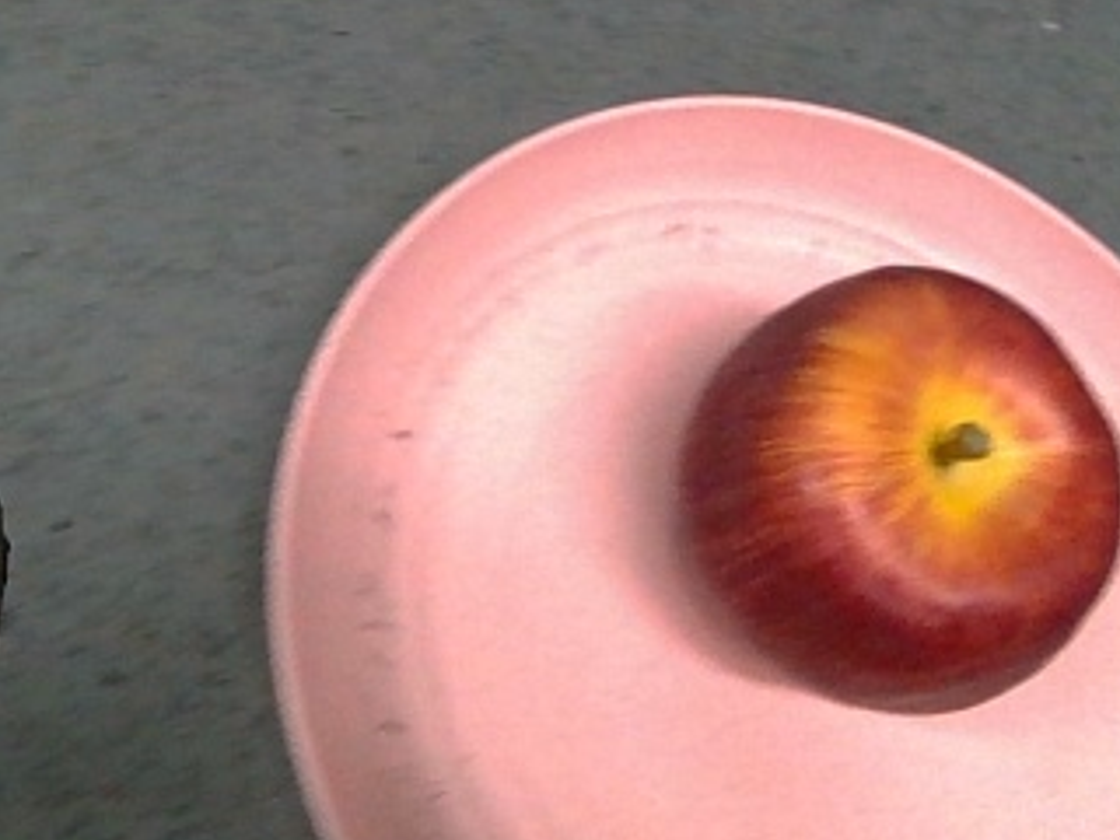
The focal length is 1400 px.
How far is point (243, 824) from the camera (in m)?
0.26
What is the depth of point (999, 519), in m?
0.23
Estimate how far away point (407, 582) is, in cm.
27.8
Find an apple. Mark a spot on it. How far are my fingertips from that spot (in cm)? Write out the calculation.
Where the fingertips would meet: pixel (579, 511), depth ≈ 10.2 cm
Apple: pixel (904, 470), depth ≈ 23.6 cm
Forward = object depth − fingertip depth = 23.6 − 10.2 = 13.4 cm
Right of the fingertips ≈ 6.9 cm
Down from the fingertips ≈ 1.8 cm
Total distance = √(forward² + right² + down²) = √(13.4² + 6.9² + 1.8²) = 15.2 cm
